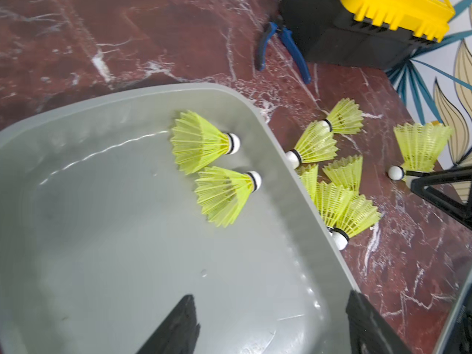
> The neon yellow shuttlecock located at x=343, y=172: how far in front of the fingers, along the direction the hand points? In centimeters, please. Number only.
27.5
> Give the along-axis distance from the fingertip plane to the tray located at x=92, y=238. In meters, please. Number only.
0.114
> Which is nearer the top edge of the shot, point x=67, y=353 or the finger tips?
the finger tips
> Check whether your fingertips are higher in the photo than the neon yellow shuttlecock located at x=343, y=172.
no
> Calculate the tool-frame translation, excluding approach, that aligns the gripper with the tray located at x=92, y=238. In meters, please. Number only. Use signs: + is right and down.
[-0.167, 0.075]
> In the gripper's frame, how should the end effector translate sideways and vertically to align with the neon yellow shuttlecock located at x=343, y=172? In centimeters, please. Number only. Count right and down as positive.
[11.0, 9.8]
